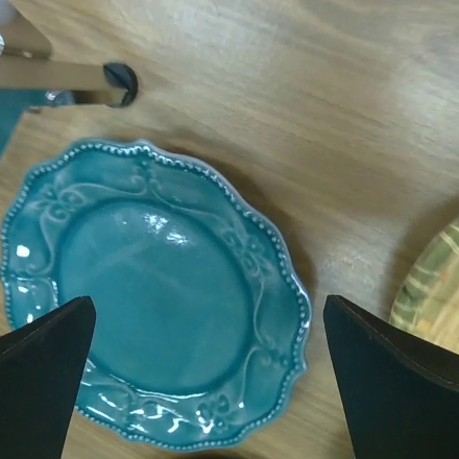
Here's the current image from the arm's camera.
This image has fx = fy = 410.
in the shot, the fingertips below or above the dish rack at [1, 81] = below
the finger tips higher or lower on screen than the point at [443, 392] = higher
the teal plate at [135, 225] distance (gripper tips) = 10.8 cm
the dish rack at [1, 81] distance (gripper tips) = 10.8 cm
